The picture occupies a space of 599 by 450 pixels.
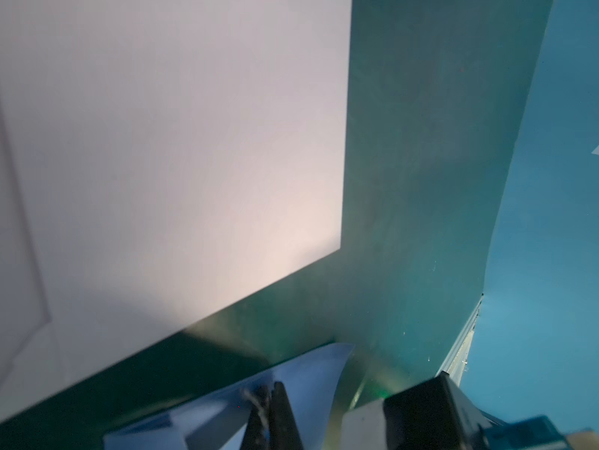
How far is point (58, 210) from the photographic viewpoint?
1.55 inches

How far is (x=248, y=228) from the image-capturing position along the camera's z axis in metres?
0.071

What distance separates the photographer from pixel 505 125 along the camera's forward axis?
316 mm

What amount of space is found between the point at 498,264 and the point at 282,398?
532 mm

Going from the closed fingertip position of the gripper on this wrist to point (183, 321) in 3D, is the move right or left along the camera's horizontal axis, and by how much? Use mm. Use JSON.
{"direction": "left", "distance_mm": 19}

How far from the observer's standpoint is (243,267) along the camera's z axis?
0.239ft

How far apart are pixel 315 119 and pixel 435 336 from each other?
31.4 centimetres

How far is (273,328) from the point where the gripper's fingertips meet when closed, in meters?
0.022

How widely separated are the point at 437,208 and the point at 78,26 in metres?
0.211

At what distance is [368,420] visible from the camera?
0.106m

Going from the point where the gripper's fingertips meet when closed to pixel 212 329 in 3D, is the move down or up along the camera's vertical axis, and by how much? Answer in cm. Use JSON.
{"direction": "up", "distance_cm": 2.9}

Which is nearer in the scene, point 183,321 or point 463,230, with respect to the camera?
point 183,321

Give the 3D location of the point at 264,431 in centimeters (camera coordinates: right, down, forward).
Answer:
(-1.0, 5.3, 6.5)

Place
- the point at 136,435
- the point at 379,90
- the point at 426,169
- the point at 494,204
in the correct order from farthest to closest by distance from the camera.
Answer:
the point at 494,204 → the point at 426,169 → the point at 379,90 → the point at 136,435

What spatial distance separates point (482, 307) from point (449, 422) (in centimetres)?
54.9

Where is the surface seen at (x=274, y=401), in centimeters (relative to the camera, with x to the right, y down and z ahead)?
(-0.8, 5.3, 7.7)

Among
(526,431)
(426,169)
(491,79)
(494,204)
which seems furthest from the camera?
(494,204)

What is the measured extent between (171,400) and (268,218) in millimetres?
55

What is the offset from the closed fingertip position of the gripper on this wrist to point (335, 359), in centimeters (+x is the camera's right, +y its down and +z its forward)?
(2.9, 0.7, 3.7)

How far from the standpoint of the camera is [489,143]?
0.275 metres

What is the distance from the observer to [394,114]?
4.81 inches

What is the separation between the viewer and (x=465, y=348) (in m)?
0.534

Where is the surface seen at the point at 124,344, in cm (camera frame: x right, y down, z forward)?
(-4.0, 2.5, 5.1)

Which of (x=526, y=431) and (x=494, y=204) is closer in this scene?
(x=526, y=431)

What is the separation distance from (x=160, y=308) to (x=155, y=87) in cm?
4.5

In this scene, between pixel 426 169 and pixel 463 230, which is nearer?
pixel 426 169

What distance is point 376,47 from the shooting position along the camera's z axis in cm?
10.1
